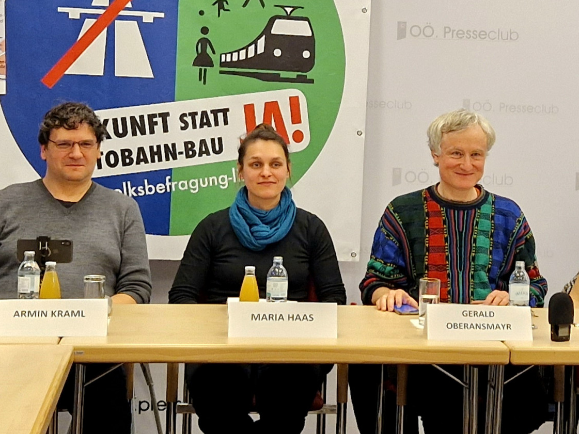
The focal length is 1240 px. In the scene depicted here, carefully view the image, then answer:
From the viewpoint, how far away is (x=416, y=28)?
15.9ft

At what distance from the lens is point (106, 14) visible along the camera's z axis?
185 inches

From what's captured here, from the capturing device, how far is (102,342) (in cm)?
303

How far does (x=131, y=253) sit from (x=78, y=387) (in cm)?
95

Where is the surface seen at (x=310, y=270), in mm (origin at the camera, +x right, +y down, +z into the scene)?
(68, 166, 3886)

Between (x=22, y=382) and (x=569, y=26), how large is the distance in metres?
2.98

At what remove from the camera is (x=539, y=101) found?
15.8 ft

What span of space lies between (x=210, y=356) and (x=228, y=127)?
6.14 ft

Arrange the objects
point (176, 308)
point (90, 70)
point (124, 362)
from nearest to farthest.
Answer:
point (124, 362), point (176, 308), point (90, 70)

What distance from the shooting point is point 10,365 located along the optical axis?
2745mm

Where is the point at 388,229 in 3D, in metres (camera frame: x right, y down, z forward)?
(0.31, 0.04, 3.81)

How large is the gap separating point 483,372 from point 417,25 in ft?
6.18

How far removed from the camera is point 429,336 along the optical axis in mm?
3081

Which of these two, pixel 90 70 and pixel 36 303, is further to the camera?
pixel 90 70

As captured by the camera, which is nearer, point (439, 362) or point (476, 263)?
point (439, 362)

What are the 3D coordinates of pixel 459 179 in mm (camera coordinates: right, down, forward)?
(516, -115, 3739)

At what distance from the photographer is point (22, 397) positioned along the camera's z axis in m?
2.42

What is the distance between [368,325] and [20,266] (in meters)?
1.06

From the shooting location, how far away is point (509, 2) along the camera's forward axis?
4805 millimetres

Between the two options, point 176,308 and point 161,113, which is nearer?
point 176,308

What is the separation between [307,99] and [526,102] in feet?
2.84

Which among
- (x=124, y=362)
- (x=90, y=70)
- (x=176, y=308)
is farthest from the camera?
(x=90, y=70)

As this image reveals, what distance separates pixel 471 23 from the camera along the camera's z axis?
4.82 m
